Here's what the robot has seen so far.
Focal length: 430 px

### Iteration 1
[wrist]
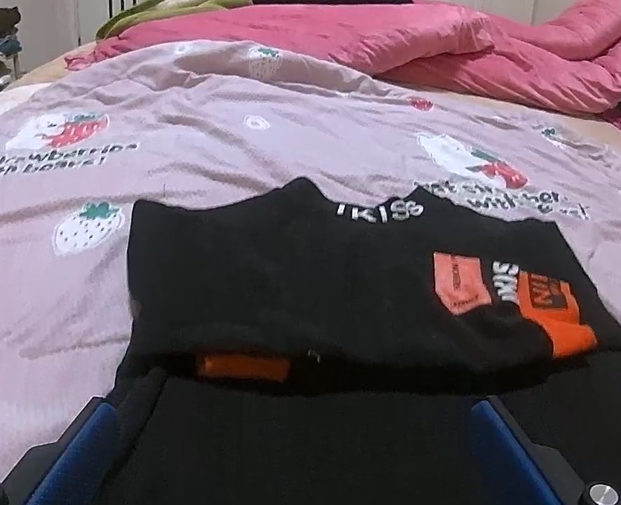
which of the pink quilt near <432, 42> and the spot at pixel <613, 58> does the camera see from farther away The spot at pixel <613, 58>
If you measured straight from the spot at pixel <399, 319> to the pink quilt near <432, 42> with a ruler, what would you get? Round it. About 33 in

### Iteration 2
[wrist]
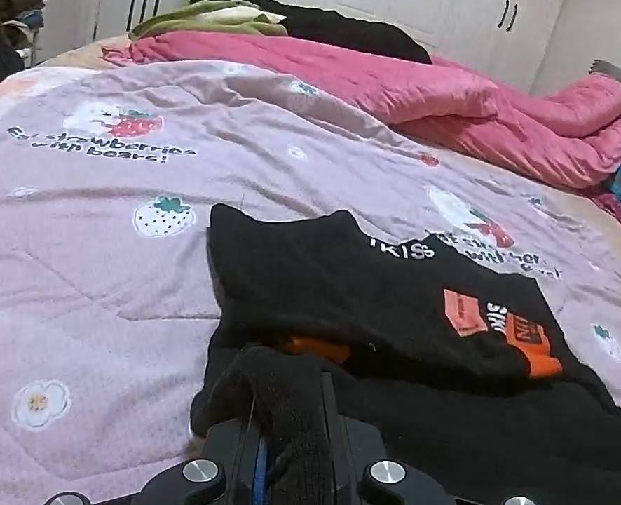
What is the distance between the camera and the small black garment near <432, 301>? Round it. About 16 in
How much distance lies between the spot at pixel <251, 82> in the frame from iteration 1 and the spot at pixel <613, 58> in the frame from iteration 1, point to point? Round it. About 52 in
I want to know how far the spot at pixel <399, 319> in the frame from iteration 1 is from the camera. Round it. About 11 in
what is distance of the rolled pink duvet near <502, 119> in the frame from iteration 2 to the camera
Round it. About 46 in
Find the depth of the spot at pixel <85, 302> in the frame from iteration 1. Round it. About 10 in
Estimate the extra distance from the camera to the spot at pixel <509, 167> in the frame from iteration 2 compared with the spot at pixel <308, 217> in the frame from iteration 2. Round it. About 25 in
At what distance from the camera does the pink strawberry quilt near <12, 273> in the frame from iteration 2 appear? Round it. About 11 in
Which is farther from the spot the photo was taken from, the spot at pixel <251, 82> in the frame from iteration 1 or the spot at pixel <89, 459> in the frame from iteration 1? The spot at pixel <251, 82> in the frame from iteration 1
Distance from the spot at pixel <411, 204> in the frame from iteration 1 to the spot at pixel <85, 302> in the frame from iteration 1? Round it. About 12 in
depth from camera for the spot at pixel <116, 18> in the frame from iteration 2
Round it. About 107 in
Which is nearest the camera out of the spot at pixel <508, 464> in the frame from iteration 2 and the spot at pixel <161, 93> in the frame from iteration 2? The spot at pixel <508, 464> in the frame from iteration 2
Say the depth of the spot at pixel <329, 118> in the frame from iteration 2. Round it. About 32 in
